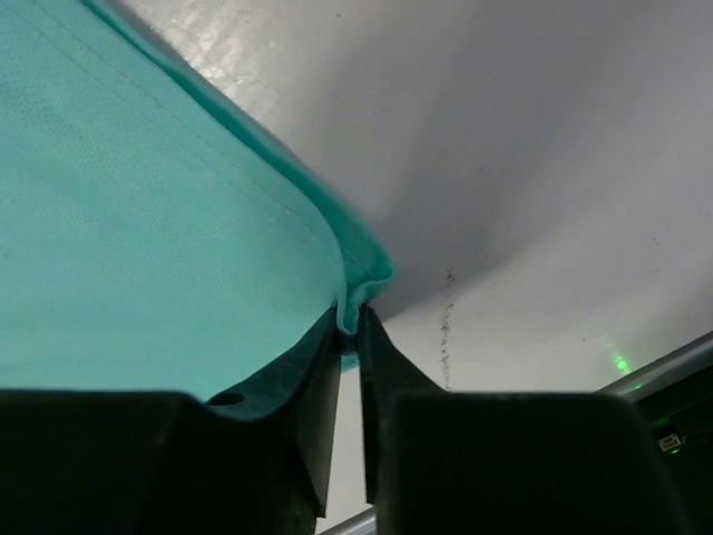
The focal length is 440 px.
Tell me how far it is between the surface at 275,517 and the surface at 397,320. I need it in centimetres. 8.8 cm
The surface at 574,201 and the surface at 623,204: distance? I need it in centimetres. 1.4 cm
The surface at 566,232 to the surface at 433,128, how far? I need it in centimetres. 5.1 cm
Estimate how far from the lens the surface at 397,320 is. I need it in centimetres. 15.0 cm
Tell me how far into the scene the surface at 433,128 sits, measured from the camera. I need it in centimetres. 11.3 cm
Depth of the surface at 623,204 from the viewer? I need it in centimetres. 12.3 cm
